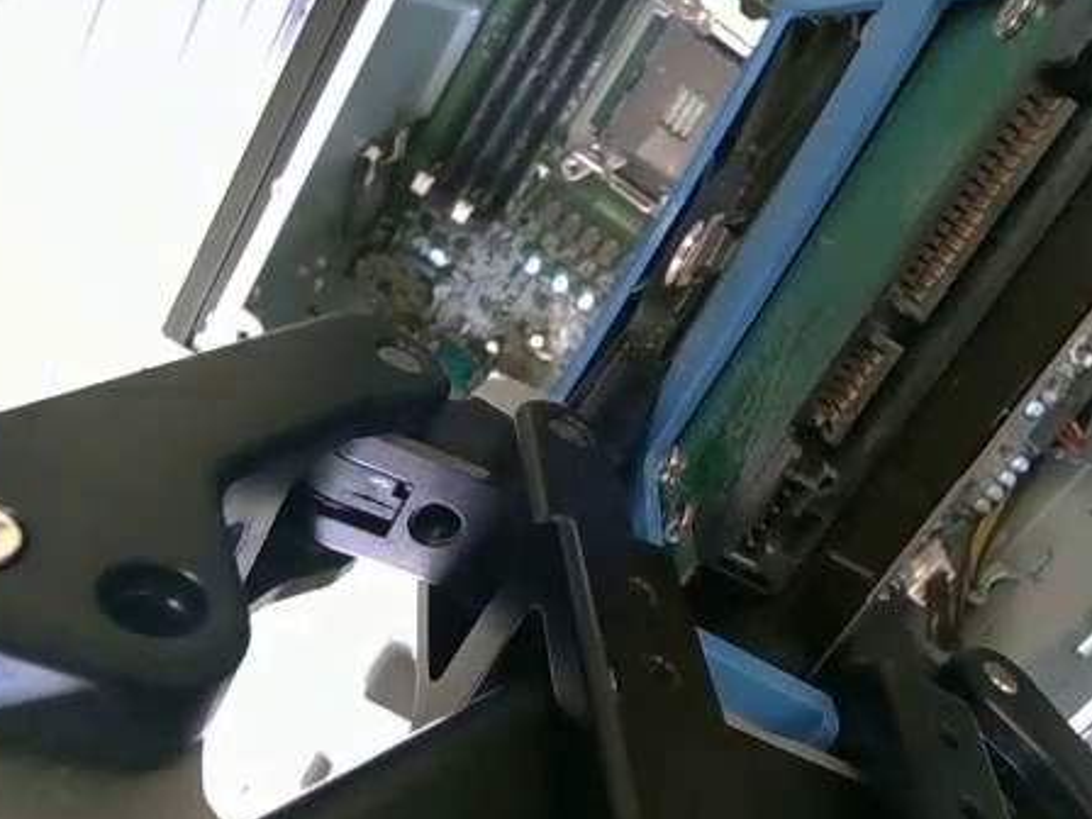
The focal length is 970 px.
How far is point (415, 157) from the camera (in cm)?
43.4
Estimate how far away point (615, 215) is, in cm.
44.0
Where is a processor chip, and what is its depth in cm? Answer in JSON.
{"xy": [656, 123], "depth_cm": 42.2}
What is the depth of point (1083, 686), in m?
0.36
